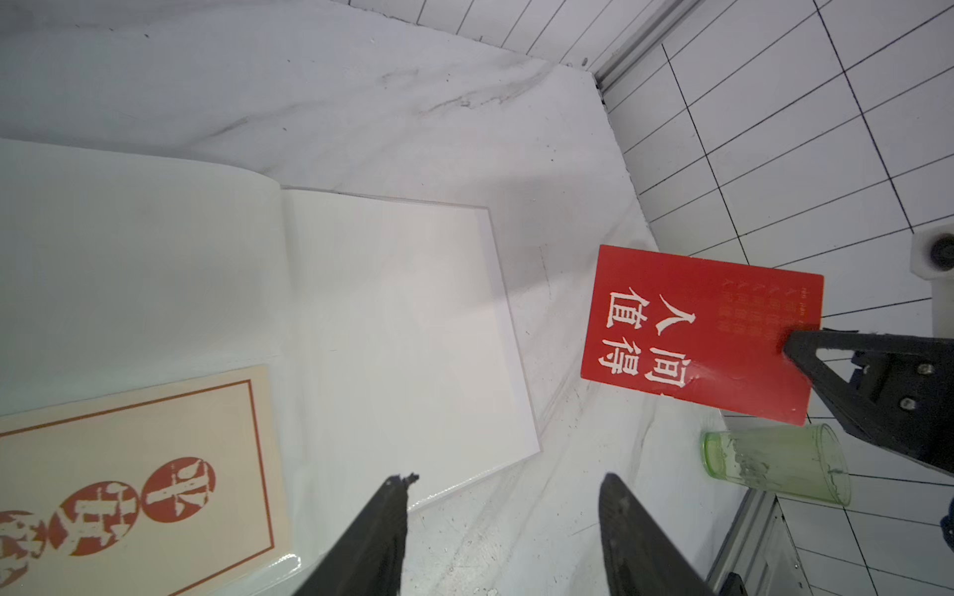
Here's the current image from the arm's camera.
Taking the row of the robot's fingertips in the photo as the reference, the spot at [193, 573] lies below it.
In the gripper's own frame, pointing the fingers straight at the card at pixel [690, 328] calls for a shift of 13.2 centimeters to the right and 2.8 centimeters down.
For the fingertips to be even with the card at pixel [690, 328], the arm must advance 12.7 centimeters.
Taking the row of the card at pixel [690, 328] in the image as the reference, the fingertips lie below it.
